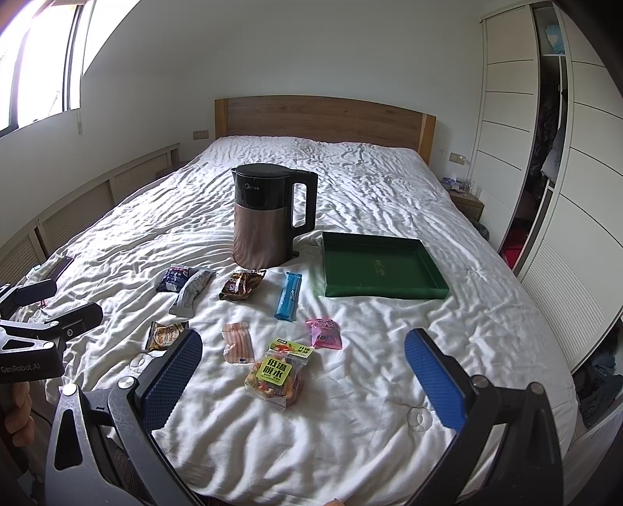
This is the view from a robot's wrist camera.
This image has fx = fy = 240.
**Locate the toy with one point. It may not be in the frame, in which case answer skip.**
skip

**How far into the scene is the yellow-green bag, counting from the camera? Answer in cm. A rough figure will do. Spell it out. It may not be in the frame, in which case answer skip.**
thirty centimetres

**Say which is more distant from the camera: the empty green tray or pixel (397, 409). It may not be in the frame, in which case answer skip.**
the empty green tray

